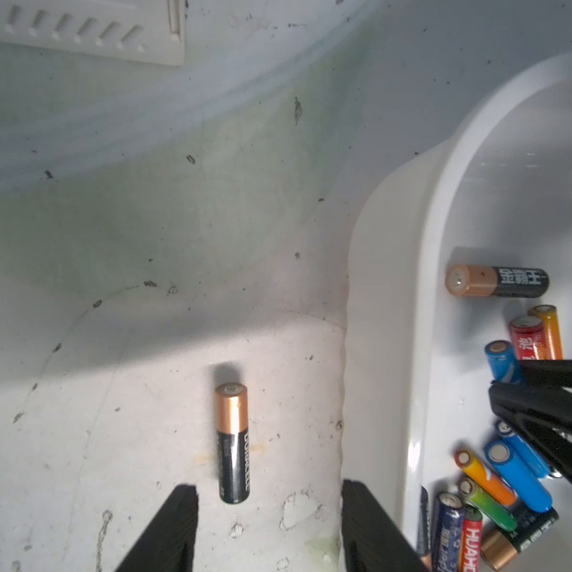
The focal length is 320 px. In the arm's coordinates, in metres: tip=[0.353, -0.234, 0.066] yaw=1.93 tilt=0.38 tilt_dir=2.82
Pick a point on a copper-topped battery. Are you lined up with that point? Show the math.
Copper-topped battery: pixel (232, 392)
Where the gripper would land: (245, 415)
Offset right in the image ≈ -0.004 m
Offset up in the image ≈ 0.009 m
Image right, in the arm's axes = (cos(yaw), sin(yaw)) = (cos(1.93), sin(1.93)) = (-0.352, 0.936)
Image up, in the arm's axes = (-sin(yaw), cos(yaw)) = (-0.936, -0.352)
Move = offset right × image right + offset up × image up = -0.004 × (-0.352, 0.936) + 0.009 × (-0.936, -0.352) = (-0.007, -0.007) m
New position = tip + move = (0.353, -0.234) + (-0.007, -0.007) = (0.346, -0.241) m
Distance to move = √((-0.007)² + (-0.007)²) = 0.010 m
Lined up (within 0.02 m)? 0.010 < 0.02, so yes
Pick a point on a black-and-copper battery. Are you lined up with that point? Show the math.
Black-and-copper battery: pixel (232, 435)
Where the gripper would land: (245, 415)
Offset right in the image ≈ -0.005 m
Offset up in the image ≈ -0.008 m
Image right, in the arm's axes = (cos(yaw), sin(yaw)) = (cos(1.93), sin(1.93)) = (-0.352, 0.936)
Image up, in the arm's axes = (-sin(yaw), cos(yaw)) = (-0.936, -0.352)
Move = offset right × image right + offset up × image up = -0.005 × (-0.352, 0.936) + (-0.008) × (-0.936, -0.352) = (0.009, -0.002) m
New position = tip + move = (0.353, -0.234) + (0.009, -0.002) = (0.362, -0.236) m
Distance to move = √(0.009² + (-0.002)²) = 0.009 m
Lined up (within 0.02 m)? 0.009 < 0.02, so yes
